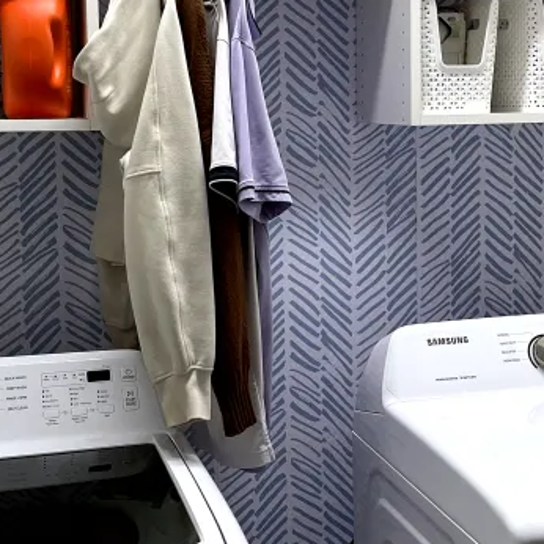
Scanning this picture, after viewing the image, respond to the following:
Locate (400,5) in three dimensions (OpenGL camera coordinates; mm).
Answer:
(251, 521, -2053)

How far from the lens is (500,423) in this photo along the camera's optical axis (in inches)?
76.1

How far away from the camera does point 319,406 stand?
2.45 m

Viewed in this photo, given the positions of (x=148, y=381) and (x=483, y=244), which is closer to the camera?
(x=148, y=381)

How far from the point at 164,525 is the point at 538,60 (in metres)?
1.17

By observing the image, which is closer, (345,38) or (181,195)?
(181,195)

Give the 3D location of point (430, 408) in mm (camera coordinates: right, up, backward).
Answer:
(298, -255, -2041)

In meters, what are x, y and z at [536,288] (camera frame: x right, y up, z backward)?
(0.63, -0.04, -2.56)

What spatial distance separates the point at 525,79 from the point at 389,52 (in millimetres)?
280

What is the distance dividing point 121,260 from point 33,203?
11.6 inches

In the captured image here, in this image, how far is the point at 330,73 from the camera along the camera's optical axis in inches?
91.7

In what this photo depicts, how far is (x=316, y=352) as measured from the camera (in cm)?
243

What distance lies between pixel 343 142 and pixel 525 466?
0.92 m

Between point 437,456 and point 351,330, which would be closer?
point 437,456

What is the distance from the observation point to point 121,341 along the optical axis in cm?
212

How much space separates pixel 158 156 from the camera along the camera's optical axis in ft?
5.83

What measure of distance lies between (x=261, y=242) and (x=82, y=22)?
52 centimetres

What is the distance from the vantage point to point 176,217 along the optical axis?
179 cm

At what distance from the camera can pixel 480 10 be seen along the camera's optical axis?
84.7 inches

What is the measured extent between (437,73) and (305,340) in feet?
2.27

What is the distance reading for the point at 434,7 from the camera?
6.69 feet
